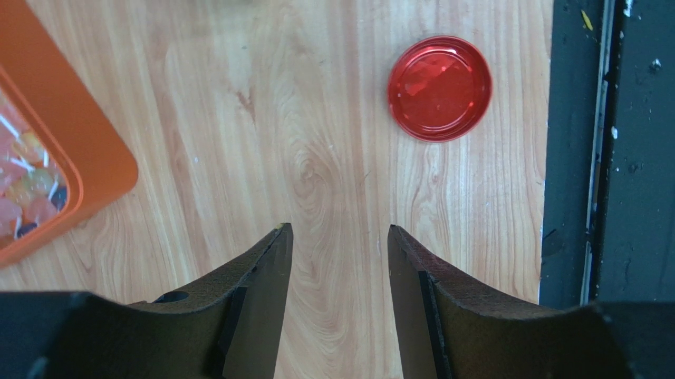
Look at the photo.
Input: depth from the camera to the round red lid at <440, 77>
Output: The round red lid at <440, 77> sits about 218 millimeters away.
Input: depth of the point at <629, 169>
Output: The point at <629, 169> sits about 225 millimeters away.
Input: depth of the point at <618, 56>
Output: The point at <618, 56> sits about 210 millimeters away.
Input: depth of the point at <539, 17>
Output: The point at <539, 17> sits about 209 millimeters away.
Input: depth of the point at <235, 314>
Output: The point at <235, 314> sits about 70 millimeters away.
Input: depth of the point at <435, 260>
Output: The point at <435, 260> sits about 104 millimeters away.
